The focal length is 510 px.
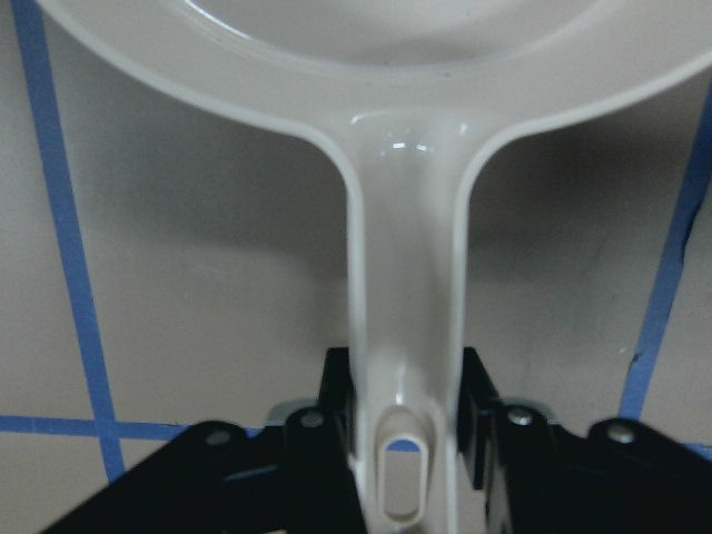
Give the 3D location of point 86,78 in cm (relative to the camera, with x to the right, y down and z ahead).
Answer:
(-9.9, -6.8, 18.5)

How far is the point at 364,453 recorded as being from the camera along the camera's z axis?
0.151 meters

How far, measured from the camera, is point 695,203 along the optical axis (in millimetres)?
193

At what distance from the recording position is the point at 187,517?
8.6 cm

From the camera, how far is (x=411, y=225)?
0.165 metres

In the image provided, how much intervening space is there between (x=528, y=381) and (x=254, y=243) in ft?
0.421

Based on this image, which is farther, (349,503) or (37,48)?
(37,48)

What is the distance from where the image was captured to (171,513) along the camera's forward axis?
8.5 cm

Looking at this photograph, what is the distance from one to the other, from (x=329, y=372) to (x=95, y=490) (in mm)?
178

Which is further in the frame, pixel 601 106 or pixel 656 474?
pixel 601 106

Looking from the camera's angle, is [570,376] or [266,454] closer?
[266,454]

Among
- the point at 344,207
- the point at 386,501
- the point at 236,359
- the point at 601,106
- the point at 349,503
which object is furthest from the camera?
the point at 236,359

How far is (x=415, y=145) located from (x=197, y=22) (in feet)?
0.269

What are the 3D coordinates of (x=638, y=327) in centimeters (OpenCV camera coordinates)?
(11.3, 2.5, 21.0)

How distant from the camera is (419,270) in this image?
0.166 meters

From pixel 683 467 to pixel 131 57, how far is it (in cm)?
16.0

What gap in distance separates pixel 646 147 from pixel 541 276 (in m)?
0.060

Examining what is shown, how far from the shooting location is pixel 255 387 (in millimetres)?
223

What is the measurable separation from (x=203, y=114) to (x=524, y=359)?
16.0 cm

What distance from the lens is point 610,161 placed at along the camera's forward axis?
18.9 cm

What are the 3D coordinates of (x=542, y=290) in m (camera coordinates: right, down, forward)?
(0.072, 0.010, 0.206)

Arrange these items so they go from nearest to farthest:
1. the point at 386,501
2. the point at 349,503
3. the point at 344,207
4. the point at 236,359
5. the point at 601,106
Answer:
the point at 349,503 → the point at 601,106 → the point at 386,501 → the point at 344,207 → the point at 236,359

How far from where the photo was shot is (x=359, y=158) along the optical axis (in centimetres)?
16.0
